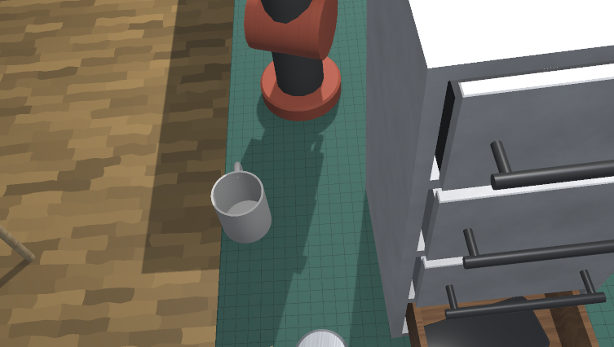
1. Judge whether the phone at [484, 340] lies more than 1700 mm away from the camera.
no
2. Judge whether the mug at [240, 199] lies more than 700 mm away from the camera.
yes
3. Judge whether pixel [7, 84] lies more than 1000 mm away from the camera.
yes
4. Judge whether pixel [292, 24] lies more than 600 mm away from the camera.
yes
